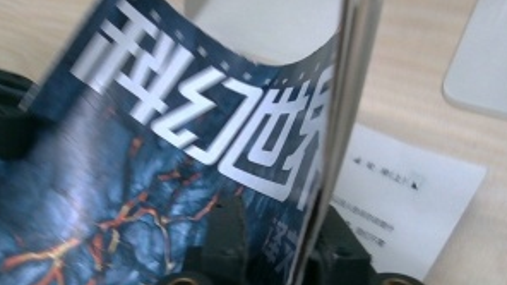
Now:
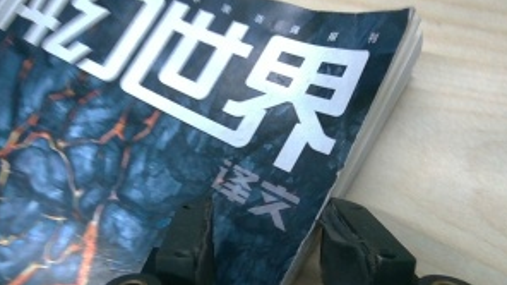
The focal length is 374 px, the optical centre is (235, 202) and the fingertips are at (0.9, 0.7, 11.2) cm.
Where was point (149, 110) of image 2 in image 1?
[236, 187]
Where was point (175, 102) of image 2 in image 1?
[255, 174]
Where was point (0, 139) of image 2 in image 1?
[112, 211]
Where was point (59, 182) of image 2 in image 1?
[157, 255]
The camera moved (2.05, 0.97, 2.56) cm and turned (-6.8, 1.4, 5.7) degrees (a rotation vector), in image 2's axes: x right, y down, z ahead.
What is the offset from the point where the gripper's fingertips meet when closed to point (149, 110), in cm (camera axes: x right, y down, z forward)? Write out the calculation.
Same point in image 1: (236, 187)
Lens distortion: small
With the camera's turn undone = (236, 187) rotated by (6.8, -1.4, -5.7) degrees = (223, 143)
Parallax in x = 223 - 149 = 74 px
Pixels from centre = 223 - 235 = -12 px
Depth = (focal length × move right - pixels from centre × move ahead) / parallax = (374 × 2.05 - (-12) × 2.56) / 74 = (766.7 - (-30.72)) / 74 = 797.42 / 74 = 10.8 cm
Right of the camera = (x - centre x) × depth / focal length = (149 - 235) × 10.8 / 374 = -2.5 cm
Down from the camera = (y - centre y) × depth / focal length = (110 - 202) × 10.8 / 374 = -2.7 cm
Offset = (right, down, depth) - fingertips = (-2.5, -2.7, 10.8) - (0.9, 0.7, 11.2) = (-3.4, -3.4, -0.4) cm
If I closed now, would that point be between the fingertips? no
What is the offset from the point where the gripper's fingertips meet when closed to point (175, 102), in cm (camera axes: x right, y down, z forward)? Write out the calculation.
Same point in image 1: (255, 174)
Lens distortion: small
With the camera's turn undone = (255, 174) rotated by (6.8, -1.4, -5.7) degrees = (241, 127)
Parallax in x = 241 - 175 = 66 px
Pixels from centre = 241 - 235 = 6 px
Depth = (focal length × move right - pixels from centre × move ahead) / parallax = (374 × 2.05 - 6 × 2.56) / 66 = (766.7 - 15.36) / 66 = 751.34 / 66 = 11.4 cm
Right of the camera = (x - centre x) × depth / focal length = (175 - 235) × 11.4 / 374 = -1.8 cm
Down from the camera = (y - centre y) × depth / focal length = (102 - 202) × 11.4 / 374 = -3.0 cm
Offset = (right, down, depth) - fingertips = (-1.8, -3.0, 11.4) - (0.9, 0.7, 11.2) = (-2.7, -3.7, 0.2) cm
If I closed now, would that point be between the fingertips? no
